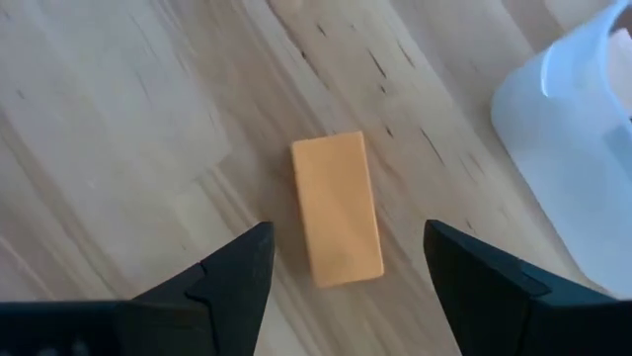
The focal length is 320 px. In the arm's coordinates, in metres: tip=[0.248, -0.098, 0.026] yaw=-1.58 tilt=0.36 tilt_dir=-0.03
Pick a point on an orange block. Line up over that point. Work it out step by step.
Orange block: at (330, 157)
Spot straight below the gripper: (346, 223)
Error right in the picture ≈ -0.007 m
Error up in the picture ≈ 0.027 m
Picture right, in the arm's axes = (cos(yaw), sin(yaw)) = (cos(-1.58), sin(-1.58)) = (-0.009, -1.000)
Picture up, in the arm's axes = (-sin(yaw), cos(yaw)) = (1.000, -0.009)
Move = error right × picture right + error up × picture up = -0.007 × (-0.009, -1.000) + 0.027 × (1.000, -0.009) = (0.027, 0.007) m
New position = tip + move = (0.248, -0.098) + (0.027, 0.007) = (0.275, -0.091) m
Length of the move = √(0.027² + 0.007²) = 0.028 m
Lined up before moving (within 0.02 m)? 0.028 ≥ 0.02, so no
